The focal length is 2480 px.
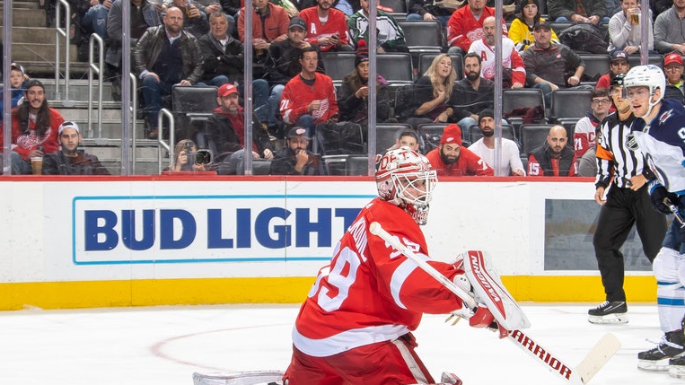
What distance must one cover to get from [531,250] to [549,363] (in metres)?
9.84

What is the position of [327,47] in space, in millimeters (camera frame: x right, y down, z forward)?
(-108, -1033, 17646)

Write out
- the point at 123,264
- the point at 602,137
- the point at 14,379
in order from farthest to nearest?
1. the point at 123,264
2. the point at 602,137
3. the point at 14,379

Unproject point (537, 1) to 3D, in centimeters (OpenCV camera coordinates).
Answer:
(146, -143, 1863)

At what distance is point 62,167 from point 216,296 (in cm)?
157

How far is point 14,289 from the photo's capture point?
16.7m

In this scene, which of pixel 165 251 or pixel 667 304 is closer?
pixel 667 304

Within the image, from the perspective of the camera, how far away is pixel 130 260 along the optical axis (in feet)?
56.6

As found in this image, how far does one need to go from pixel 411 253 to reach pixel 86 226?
926 cm

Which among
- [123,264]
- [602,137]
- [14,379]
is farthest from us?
[123,264]

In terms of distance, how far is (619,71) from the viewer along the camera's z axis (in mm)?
18637

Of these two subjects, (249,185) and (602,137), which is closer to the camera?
(602,137)

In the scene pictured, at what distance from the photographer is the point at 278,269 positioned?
58.7 ft

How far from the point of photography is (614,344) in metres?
8.92

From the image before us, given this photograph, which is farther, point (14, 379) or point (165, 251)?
point (165, 251)

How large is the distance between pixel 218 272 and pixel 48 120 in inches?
71.0

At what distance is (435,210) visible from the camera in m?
18.1

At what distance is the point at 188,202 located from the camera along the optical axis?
17.4 metres

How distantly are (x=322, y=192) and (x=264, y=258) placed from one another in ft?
2.07

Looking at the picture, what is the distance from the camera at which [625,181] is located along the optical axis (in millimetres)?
14736

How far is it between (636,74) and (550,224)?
21.5ft

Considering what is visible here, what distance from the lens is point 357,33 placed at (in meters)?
17.8

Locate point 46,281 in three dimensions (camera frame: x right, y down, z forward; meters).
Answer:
(-2.02, 0.60, 16.87)
